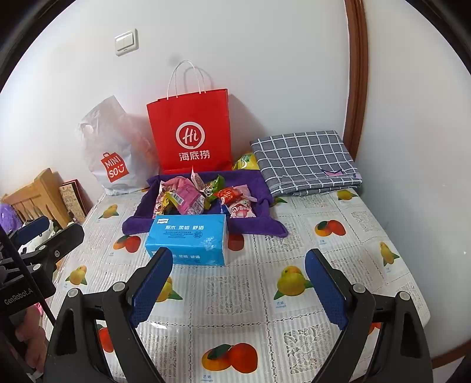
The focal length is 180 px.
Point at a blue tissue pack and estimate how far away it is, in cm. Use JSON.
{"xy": [197, 239], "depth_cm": 31.1}
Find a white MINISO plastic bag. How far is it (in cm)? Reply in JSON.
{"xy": [120, 156], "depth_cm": 45.3}
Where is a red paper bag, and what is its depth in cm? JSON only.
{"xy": [190, 127], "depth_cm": 46.2}
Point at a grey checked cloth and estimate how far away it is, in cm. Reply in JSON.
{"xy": [309, 162], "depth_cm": 54.5}
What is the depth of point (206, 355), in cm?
19.6
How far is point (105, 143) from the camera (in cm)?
40.8
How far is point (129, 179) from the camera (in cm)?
50.6
